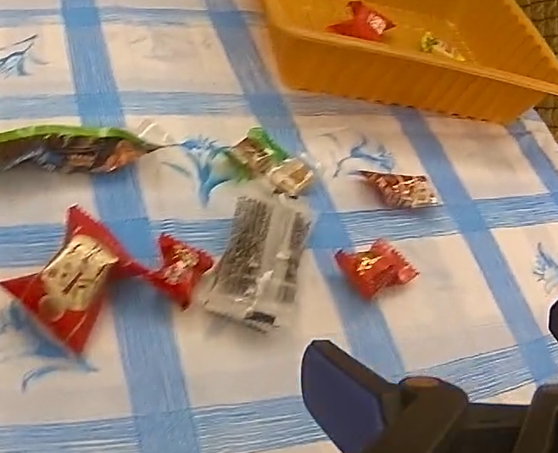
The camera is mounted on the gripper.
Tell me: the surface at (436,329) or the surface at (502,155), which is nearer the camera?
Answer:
surface at (436,329)
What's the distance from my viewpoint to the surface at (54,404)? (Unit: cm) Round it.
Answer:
27
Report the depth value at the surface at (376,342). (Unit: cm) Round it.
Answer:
35
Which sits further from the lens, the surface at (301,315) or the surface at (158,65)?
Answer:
surface at (158,65)
